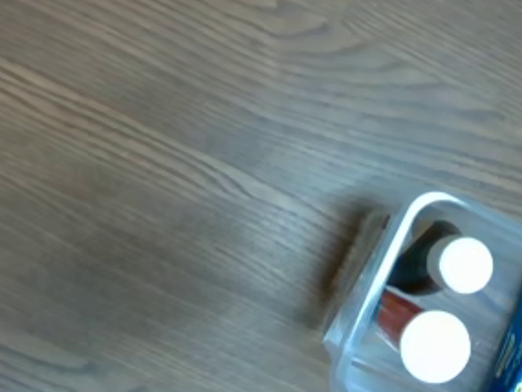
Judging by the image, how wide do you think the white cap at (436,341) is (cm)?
3.4 cm.
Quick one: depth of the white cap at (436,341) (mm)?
283 mm.
